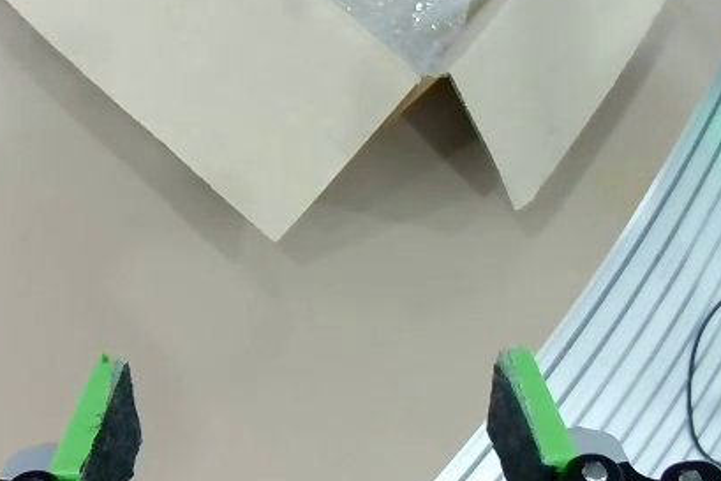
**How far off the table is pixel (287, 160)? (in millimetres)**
54 millimetres

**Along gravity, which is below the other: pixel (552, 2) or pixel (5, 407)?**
Pixel (5, 407)

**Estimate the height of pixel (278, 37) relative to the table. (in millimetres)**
84 millimetres

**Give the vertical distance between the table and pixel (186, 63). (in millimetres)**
56 millimetres

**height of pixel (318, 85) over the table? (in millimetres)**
80 millimetres

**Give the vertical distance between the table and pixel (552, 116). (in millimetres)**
58 millimetres

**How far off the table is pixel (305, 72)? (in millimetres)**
81 millimetres

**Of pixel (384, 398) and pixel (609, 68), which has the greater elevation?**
Pixel (609, 68)

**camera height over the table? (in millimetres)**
402 millimetres

